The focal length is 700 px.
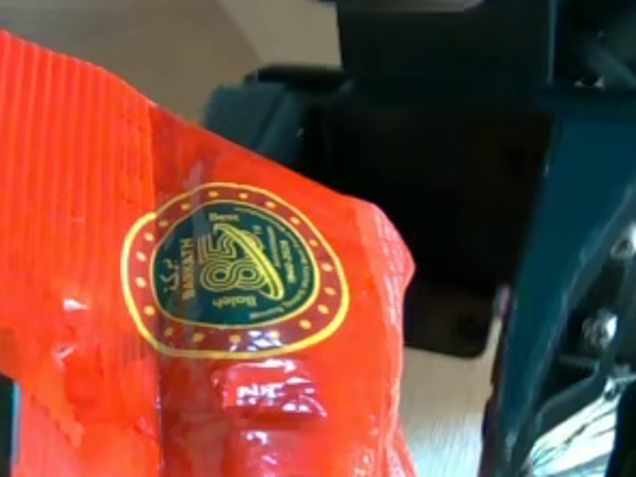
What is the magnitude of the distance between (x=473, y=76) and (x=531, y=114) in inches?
0.94

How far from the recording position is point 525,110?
0.159 meters

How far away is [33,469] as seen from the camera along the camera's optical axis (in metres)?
0.061

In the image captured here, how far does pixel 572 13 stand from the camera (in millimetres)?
211

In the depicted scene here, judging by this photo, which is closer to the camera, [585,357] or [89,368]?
[89,368]

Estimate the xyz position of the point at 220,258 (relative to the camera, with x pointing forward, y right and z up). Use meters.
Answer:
(0.081, -0.012, -0.002)

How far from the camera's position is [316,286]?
3.23 inches

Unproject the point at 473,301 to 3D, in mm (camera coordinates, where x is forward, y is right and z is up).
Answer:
(181, 39, -16)

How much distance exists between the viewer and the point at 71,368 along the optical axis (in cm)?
6.8

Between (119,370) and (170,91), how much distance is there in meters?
0.697

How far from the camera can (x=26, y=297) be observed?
0.226 ft

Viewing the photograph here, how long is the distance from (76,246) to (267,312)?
0.88 inches

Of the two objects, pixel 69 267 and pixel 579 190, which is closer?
pixel 69 267

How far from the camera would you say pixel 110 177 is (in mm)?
81

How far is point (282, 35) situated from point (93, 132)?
2.851 ft

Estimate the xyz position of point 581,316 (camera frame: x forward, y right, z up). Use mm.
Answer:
(153, 56, -17)

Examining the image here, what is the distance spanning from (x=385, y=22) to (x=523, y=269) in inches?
3.11

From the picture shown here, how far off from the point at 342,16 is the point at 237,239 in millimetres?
110

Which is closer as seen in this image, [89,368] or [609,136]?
[89,368]

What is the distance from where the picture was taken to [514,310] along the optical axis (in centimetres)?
11.7

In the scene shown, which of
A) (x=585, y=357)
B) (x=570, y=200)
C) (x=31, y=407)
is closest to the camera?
(x=31, y=407)

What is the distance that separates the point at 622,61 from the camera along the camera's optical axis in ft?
0.701

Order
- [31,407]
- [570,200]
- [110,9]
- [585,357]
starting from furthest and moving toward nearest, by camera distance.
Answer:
[110,9] → [585,357] → [570,200] → [31,407]
